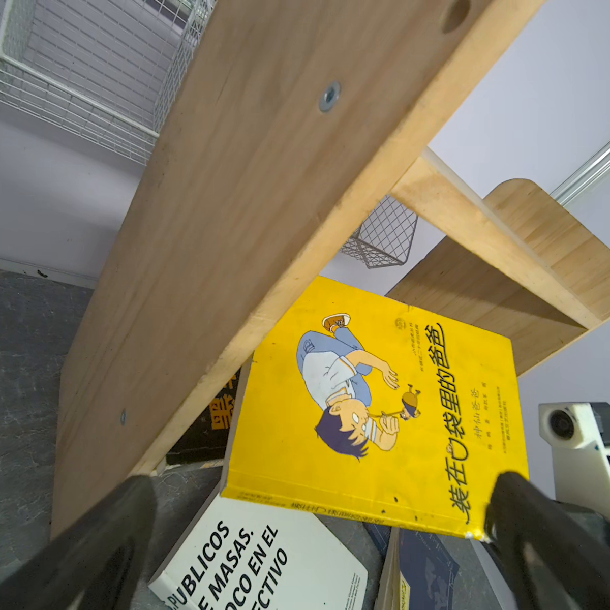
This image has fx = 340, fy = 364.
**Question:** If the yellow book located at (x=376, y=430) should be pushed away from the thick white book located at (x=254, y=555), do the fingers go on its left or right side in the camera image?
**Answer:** Left.

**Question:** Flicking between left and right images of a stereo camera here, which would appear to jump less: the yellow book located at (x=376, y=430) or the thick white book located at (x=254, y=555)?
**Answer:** The thick white book.

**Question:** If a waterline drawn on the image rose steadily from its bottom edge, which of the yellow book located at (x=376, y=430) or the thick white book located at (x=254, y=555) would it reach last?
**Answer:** The yellow book.

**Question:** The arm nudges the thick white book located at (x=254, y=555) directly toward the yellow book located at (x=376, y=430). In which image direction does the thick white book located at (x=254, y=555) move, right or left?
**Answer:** Right.

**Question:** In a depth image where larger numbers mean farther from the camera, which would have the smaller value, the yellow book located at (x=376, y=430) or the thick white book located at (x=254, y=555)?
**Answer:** The yellow book.

